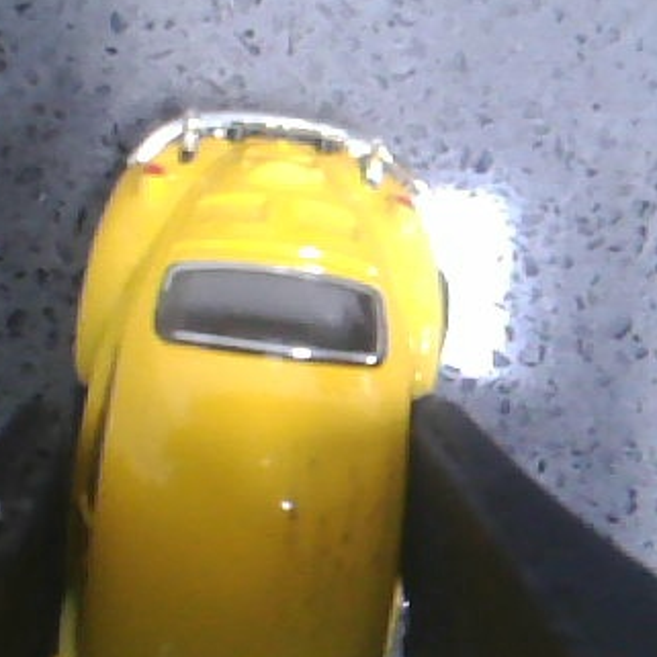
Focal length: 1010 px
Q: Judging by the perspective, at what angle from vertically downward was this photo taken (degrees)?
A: 11 deg
